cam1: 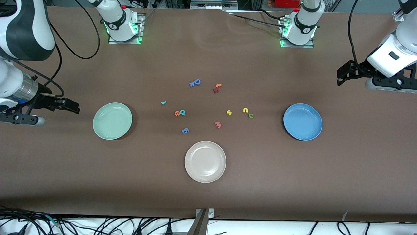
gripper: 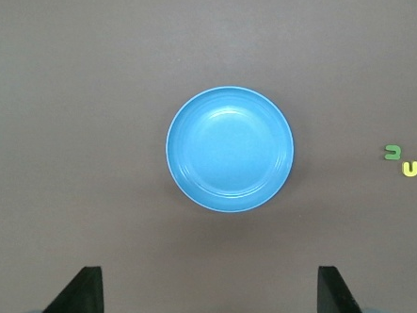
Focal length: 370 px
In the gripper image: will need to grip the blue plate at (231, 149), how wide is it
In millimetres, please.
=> about 198 mm
